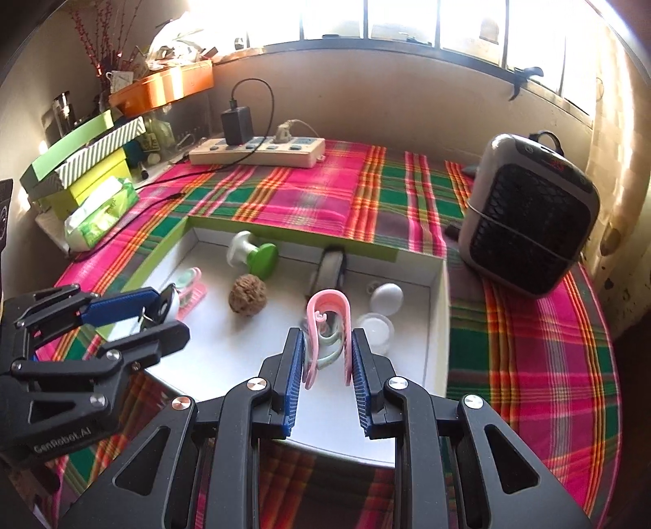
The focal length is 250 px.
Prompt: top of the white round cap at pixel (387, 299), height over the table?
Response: 1.0 inches

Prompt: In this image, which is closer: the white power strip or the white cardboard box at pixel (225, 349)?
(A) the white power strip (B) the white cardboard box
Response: (B)

